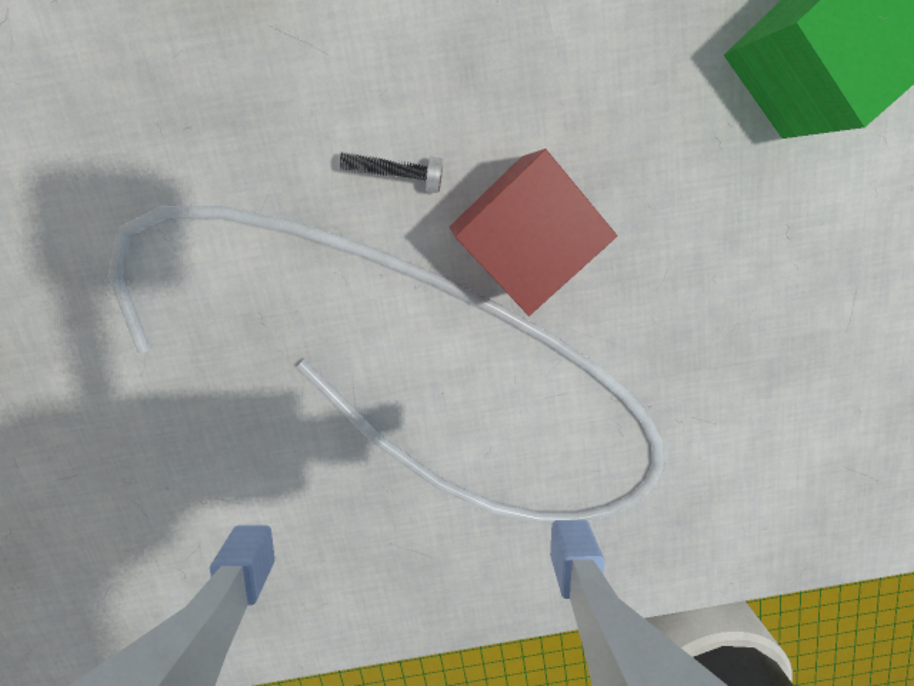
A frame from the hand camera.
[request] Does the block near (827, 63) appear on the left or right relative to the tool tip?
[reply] right
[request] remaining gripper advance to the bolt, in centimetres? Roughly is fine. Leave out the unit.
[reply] 12
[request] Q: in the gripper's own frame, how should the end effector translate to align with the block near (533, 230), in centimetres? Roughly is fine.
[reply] right by 4 and up by 8
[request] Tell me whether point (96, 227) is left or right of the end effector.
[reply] left
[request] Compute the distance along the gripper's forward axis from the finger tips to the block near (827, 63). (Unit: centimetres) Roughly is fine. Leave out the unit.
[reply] 9
